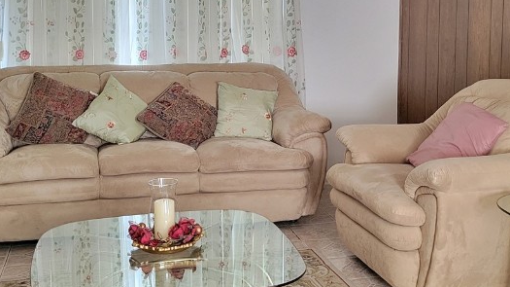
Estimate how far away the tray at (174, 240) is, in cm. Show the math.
Edges: (129, 238), (203, 232)
Physical size ≈ 27.7 cm
Size in the image = √((203 - 129)² + (238 - 232)²) = 74 px
Focal length ≈ 750 px
Distance = focal length · physical size / size in the image = 750 · 27.7 / 74 = 280.7 cm
